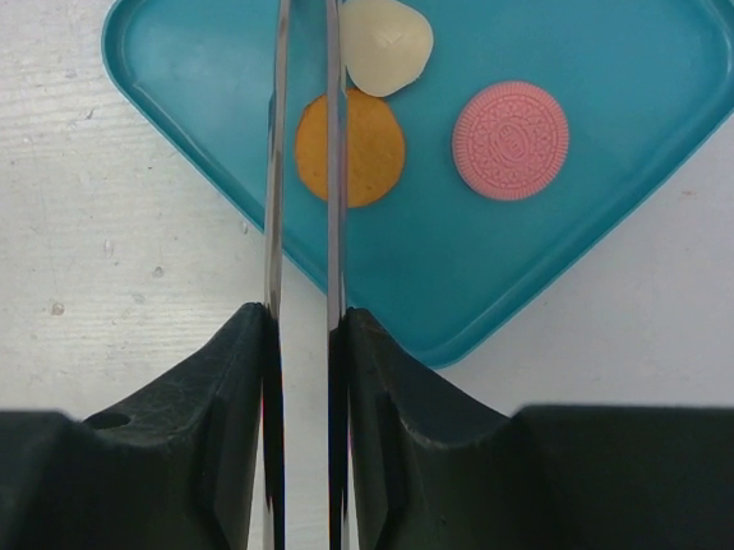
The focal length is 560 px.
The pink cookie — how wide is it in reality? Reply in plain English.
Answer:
It measures about 4.5 cm.
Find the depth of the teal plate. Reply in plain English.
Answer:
About 21.0 cm from the camera.
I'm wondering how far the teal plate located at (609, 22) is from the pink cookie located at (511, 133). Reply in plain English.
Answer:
Close to 5.8 cm.
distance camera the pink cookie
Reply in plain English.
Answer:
Close to 20.9 cm.
